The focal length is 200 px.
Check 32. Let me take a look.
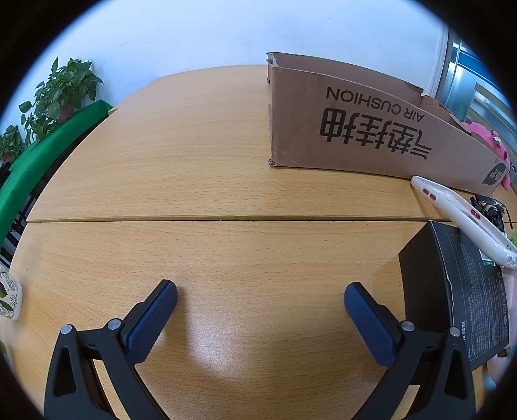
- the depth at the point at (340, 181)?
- roughly 17.4 centimetres
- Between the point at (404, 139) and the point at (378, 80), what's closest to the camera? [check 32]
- the point at (404, 139)
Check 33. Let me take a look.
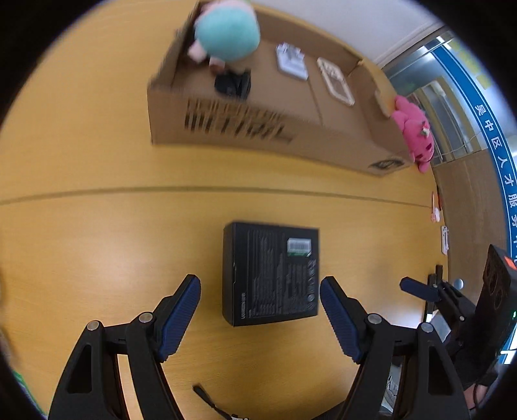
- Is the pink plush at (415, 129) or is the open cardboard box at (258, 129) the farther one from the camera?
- the pink plush
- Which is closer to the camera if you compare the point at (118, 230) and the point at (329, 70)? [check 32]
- the point at (118, 230)
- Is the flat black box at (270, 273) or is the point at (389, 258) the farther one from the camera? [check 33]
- the point at (389, 258)
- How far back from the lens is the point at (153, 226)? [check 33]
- roughly 18.4 centimetres
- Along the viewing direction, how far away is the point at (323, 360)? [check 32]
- roughly 8.9 centimetres
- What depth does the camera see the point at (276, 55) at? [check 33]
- roughly 30.7 centimetres
